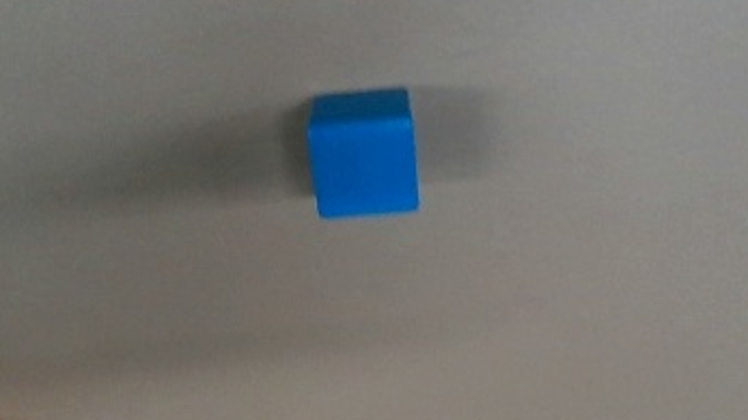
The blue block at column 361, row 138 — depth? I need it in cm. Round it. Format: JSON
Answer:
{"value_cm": 39}
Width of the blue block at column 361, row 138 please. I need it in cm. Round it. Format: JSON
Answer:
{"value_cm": 5}
